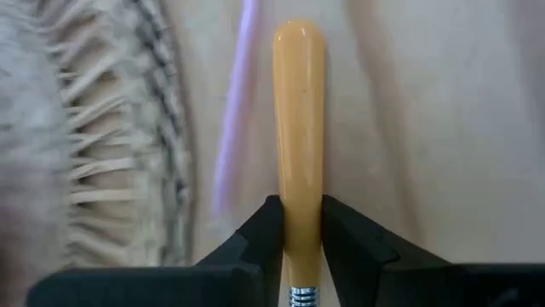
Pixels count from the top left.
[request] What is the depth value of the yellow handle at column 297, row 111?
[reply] 8.3 cm
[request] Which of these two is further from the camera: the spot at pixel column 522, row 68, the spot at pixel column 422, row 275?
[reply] the spot at pixel column 522, row 68
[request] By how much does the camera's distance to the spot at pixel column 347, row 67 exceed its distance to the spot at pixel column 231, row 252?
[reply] 3.0 cm
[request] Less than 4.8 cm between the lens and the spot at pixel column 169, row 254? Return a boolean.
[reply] false
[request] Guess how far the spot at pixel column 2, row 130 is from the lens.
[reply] 11.9 cm
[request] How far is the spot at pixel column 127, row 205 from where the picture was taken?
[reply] 11.0 cm
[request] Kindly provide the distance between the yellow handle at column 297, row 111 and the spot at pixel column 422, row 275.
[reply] 5.3 cm
